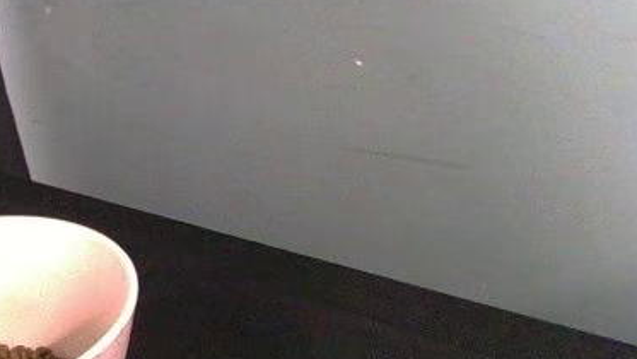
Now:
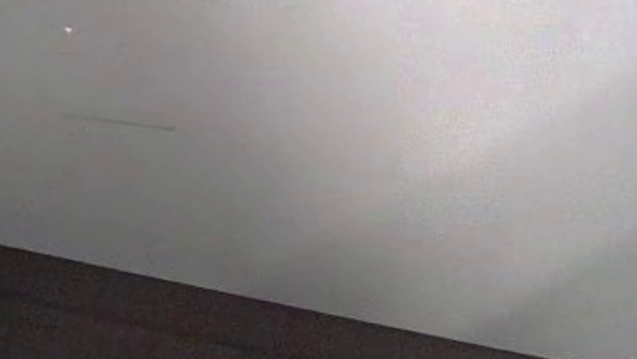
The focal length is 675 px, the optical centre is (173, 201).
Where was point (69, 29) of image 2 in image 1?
[355, 61]
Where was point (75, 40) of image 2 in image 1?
[366, 73]
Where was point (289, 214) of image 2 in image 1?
[593, 266]
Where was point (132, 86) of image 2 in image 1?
[421, 120]
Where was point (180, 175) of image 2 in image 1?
[465, 215]
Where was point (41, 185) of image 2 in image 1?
[311, 217]
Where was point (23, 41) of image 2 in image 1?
[310, 74]
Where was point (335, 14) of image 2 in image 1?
out of view
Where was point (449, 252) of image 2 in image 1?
out of view
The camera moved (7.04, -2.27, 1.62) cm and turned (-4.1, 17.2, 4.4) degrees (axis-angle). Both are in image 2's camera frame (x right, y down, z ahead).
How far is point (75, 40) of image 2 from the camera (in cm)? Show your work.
Match in image 1: (366, 73)
Lens distortion: small
Without the rotation = (366, 73) rotated by (4.1, -17.2, -4.4) degrees = (148, 21)
Parallax in x = 148 - 75 = 73 px
Pixels from centre = 148 - 173 = -25 px
Depth = (focal length * move right - pixels from centre * move ahead) / parallax = (675 * 7.04 - (-25) * 1.62) / 73 = (4752 - (-40.5)) / 73 = 4792.5 / 73 = 65.7 cm
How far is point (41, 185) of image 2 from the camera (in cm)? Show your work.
Match in image 1: (311, 217)
Lens distortion: small
Without the rotation = (311, 217) rotated by (4.1, -17.2, -4.4) degrees = (105, 166)
Parallax in x = 105 - 41 = 64 px
Pixels from centre = 105 - 173 = -68 px
Depth = (focal length * move right - pixels from centre * move ahead) / parallax = (675 * 7.04 - (-68) * 1.62) / 64 = (4752 - (-110.16)) / 64 = 4862.16 / 64 = 76.0 cm
